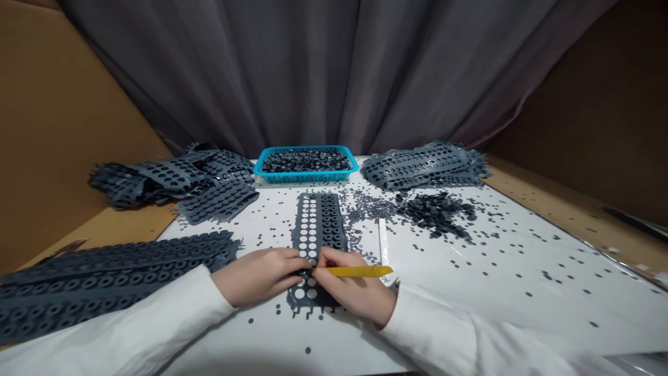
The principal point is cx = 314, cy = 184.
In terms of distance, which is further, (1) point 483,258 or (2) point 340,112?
(2) point 340,112

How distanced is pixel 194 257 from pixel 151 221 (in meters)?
0.204

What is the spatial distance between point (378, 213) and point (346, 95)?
0.398 m

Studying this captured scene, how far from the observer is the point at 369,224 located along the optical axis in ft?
1.116

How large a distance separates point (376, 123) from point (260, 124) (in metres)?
0.365

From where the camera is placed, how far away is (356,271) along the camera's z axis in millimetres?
190

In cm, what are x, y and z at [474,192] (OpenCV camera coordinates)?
(41.6, 2.8, 42.3)

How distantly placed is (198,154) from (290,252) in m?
0.449

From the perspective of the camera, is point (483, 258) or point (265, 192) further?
point (265, 192)

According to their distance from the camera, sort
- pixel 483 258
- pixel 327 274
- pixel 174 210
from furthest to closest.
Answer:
pixel 174 210 → pixel 483 258 → pixel 327 274

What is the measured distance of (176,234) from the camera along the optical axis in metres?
0.326

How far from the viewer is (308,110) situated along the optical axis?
469 millimetres

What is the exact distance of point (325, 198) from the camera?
40.1 cm

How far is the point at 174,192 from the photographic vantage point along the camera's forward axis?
38.2 cm

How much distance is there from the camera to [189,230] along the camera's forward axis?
339mm

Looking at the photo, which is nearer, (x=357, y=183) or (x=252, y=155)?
(x=357, y=183)

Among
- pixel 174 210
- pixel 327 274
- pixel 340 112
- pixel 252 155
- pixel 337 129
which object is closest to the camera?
pixel 327 274

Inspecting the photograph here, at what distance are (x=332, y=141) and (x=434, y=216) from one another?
1.310 feet

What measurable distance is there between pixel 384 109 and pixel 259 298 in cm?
61.9

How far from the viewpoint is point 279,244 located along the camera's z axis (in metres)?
0.306

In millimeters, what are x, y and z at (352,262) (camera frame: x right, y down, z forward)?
(49, 133, 210)

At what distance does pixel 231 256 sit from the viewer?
267 mm

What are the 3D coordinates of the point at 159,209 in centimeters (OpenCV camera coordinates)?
(-36.5, 7.8, 38.5)
